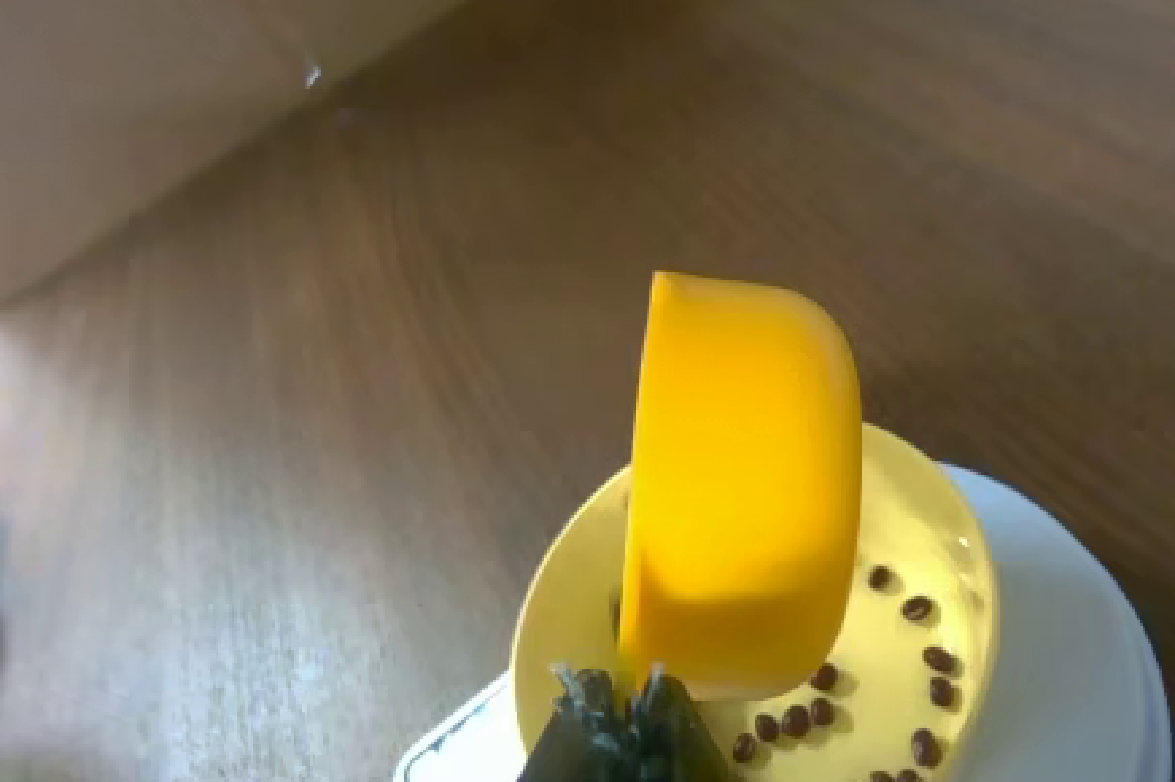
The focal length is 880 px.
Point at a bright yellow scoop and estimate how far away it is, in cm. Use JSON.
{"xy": [745, 489], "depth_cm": 10.8}
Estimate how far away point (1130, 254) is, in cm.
33.2
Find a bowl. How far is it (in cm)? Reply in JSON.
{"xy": [920, 537], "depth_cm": 22.7}
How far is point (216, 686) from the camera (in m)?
0.39
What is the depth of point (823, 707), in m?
0.23
